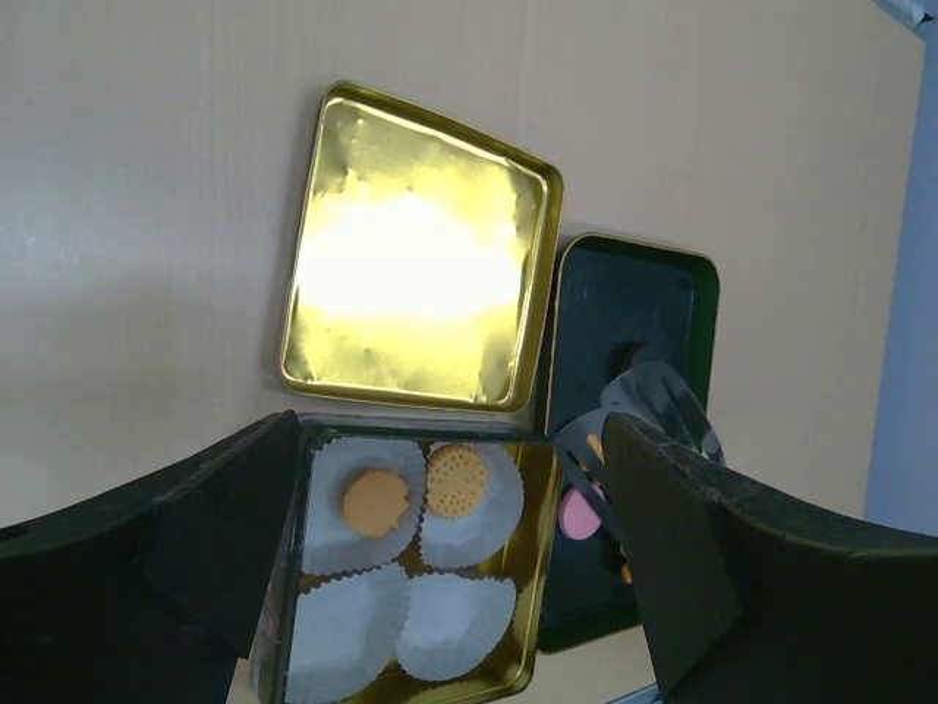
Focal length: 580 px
(1) L/R offset to the tray at (421, 282) from the tips?
Solution: Left 2.6 cm
(2) Tell me the sideways distance I'd have to cover to line up with the paper cup at (333, 549).
Solution: Left 7.6 cm
(3) Tell me how far into the scene the tray at (421, 282) sits, measured from the camera.
Solution: 36.3 cm
(4) Do you know how far the fingertips are from the pink cookie at (578, 519)?
Solution: 32.5 cm
(5) Approach-axis distance from fingertips to the paper cup at (333, 549), please.
Solution: 4.4 cm
(6) The tan cookie at (458, 475): still ahead of the fingertips after they advance 20 cm in the direction they face?
Solution: No
